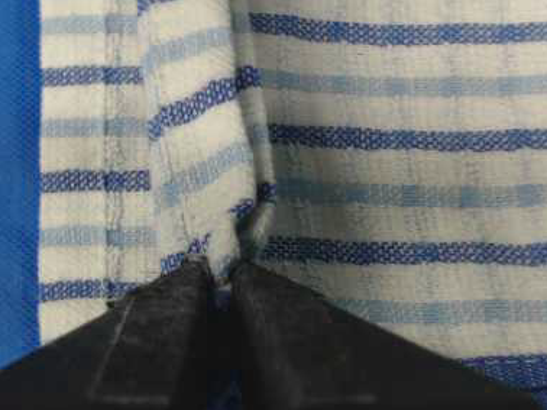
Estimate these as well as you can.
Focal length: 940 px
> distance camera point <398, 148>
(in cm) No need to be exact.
21
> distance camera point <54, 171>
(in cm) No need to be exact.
21
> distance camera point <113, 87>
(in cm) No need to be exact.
21
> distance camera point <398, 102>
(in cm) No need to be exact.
21
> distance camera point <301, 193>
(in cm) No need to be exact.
20
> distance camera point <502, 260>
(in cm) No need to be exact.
20
